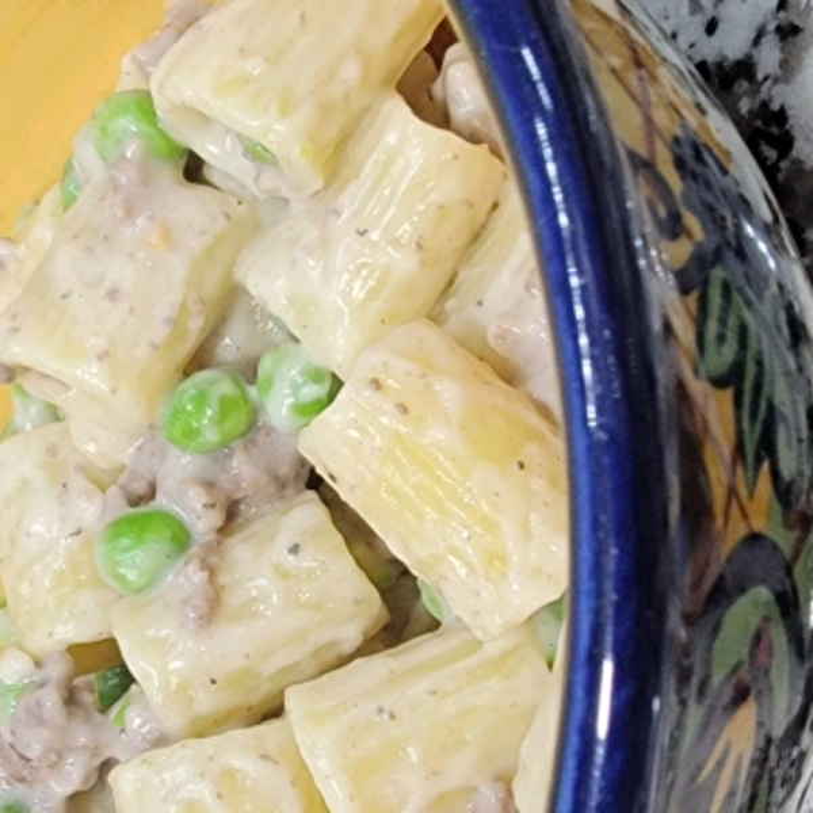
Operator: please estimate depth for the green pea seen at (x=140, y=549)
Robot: Looks like 8.1in.
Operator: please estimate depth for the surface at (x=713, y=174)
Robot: Looks like 5.8in.
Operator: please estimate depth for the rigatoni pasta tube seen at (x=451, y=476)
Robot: Looks like 7.1in.
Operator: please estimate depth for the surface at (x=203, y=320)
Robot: Looks like 8.1in.
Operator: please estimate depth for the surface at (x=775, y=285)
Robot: Looks like 5.9in.
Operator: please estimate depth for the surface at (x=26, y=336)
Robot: Looks like 8.2in.
